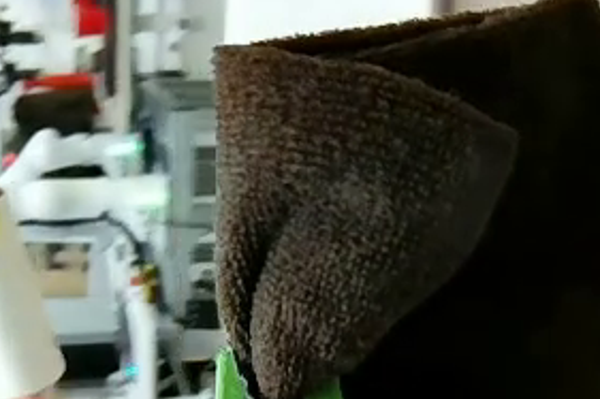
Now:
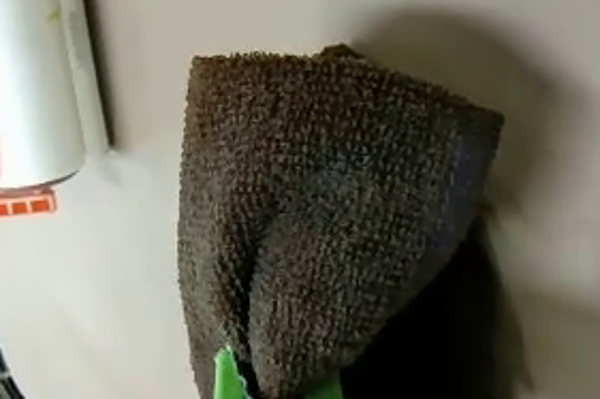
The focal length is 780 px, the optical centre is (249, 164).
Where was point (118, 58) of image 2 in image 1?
hidden
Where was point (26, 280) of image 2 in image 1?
hidden
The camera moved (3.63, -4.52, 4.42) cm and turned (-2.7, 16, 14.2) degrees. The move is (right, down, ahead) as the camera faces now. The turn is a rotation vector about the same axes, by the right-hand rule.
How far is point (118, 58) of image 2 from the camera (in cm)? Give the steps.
Match in image 1: hidden, so can't triangulate
Depth ~ 31.4 cm
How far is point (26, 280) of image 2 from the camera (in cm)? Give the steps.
Match in image 1: hidden, so can't triangulate
Depth ~ 57.7 cm
